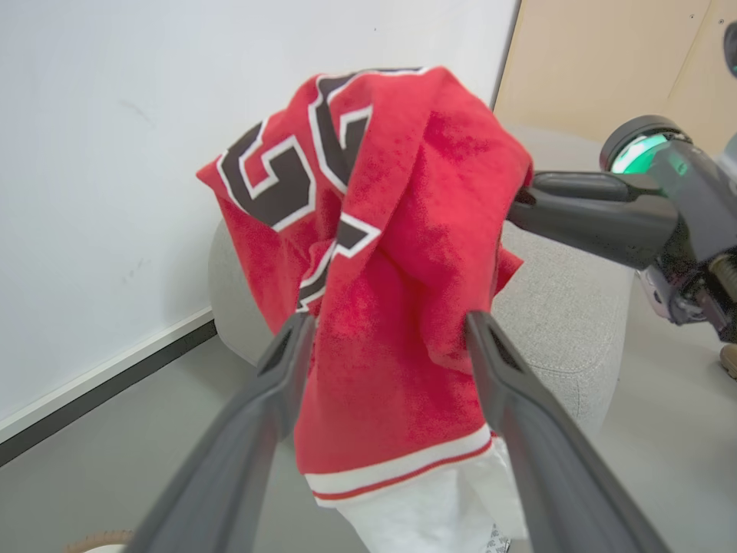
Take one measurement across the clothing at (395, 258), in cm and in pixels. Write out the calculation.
Real span ≈ 14.6 cm
Edges: (332, 76), (465, 461)
Span in pixels = √((465 - 332)² + (461 - 76)²) = 407 px
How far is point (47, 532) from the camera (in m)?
0.45
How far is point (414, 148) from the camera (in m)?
0.11
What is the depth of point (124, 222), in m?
0.53
